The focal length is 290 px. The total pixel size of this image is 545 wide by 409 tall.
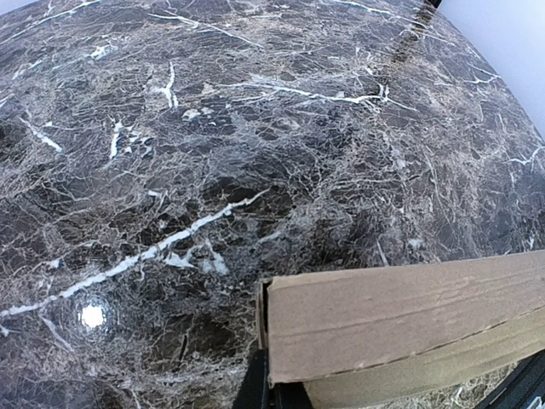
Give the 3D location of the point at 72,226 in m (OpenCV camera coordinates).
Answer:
(-0.145, 0.015, 0.187)

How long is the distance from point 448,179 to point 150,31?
0.38 m

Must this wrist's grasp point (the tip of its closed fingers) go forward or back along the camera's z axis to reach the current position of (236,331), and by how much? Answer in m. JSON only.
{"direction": "forward", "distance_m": 0.086}

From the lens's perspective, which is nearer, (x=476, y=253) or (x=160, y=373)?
(x=160, y=373)

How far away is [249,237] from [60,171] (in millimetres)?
170

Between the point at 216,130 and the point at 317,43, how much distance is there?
19.4cm

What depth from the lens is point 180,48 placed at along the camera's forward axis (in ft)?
0.93

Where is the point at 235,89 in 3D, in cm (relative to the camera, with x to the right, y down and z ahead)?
(-2.9, -11.3, 26.7)

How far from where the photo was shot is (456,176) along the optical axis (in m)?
0.27

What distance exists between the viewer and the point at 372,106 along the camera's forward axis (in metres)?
0.29

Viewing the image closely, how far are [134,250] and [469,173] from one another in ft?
1.13

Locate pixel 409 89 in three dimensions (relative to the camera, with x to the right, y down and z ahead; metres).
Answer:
(0.183, -0.148, 0.320)

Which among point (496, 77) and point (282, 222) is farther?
point (496, 77)

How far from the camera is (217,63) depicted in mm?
280

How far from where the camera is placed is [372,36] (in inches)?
14.32

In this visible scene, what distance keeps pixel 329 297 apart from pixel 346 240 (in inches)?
4.98

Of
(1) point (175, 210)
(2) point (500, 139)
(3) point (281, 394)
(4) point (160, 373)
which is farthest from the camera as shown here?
(2) point (500, 139)

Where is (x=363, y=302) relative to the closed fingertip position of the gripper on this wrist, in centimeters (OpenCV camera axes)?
(3.2, -2.1, 0.1)

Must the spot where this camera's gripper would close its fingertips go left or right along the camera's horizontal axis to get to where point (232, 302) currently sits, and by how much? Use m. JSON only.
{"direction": "left", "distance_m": 0.024}

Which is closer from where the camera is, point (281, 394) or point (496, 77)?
point (281, 394)

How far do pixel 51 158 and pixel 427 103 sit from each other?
1.364 feet

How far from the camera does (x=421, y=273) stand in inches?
4.09

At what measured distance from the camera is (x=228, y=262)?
19.7cm

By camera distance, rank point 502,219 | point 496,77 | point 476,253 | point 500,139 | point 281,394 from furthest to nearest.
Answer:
point 496,77 → point 500,139 → point 502,219 → point 476,253 → point 281,394

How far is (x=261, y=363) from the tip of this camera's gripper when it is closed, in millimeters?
16

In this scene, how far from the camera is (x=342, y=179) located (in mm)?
241

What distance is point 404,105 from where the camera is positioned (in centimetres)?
30.3
